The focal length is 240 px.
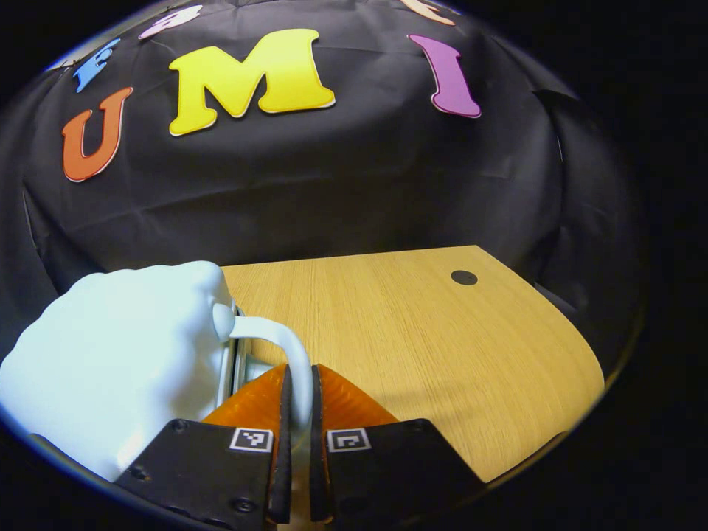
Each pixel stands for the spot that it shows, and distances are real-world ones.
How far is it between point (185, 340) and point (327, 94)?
47.0 centimetres

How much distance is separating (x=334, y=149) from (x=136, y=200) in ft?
1.488

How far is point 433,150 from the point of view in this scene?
0.413 metres

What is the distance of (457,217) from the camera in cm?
50.5

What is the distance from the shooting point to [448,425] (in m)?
0.160

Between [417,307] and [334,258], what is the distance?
21.9 centimetres

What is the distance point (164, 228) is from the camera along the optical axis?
15.12 inches

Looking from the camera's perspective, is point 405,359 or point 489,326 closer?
point 405,359

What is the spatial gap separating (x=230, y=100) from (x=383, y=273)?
0.474 metres

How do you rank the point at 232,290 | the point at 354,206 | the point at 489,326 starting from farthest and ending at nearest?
1. the point at 354,206
2. the point at 232,290
3. the point at 489,326

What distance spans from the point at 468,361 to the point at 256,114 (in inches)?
21.31

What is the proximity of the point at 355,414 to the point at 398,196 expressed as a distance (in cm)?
44.7

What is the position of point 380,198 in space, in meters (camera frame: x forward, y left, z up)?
(0.451, -0.056, 0.150)

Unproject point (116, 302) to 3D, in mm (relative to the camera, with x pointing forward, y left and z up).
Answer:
(100, 165, -30)

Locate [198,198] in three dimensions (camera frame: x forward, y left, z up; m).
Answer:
(0.373, 0.303, 0.156)

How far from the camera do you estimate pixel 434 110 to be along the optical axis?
1.200 feet

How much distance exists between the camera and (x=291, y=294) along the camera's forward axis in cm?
36.2

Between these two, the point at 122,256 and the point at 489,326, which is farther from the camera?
the point at 122,256

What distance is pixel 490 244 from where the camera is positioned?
0.561 metres

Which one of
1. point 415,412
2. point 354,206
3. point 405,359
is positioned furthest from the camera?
point 354,206

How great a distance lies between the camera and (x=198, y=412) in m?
0.084

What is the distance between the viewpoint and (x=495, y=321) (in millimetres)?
288

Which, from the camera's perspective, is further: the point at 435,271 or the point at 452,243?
the point at 452,243
